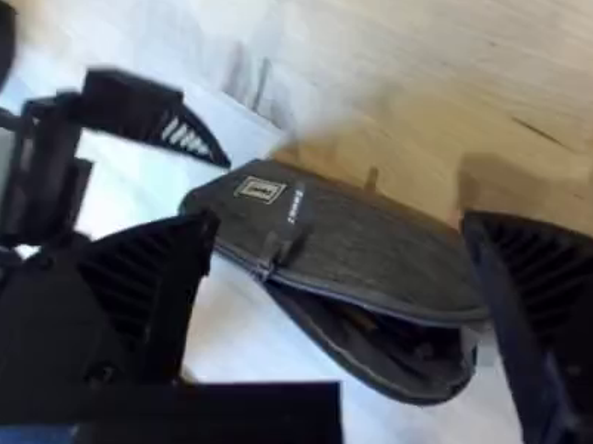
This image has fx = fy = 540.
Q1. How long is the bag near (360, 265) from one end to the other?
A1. About 22.3 cm, I think.

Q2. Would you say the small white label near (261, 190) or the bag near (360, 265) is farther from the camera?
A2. It would be the small white label.

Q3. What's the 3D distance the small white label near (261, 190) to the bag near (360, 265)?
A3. Straight line: 11.7 cm.

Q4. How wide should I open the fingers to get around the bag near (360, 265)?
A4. It measures about 10.4 cm.

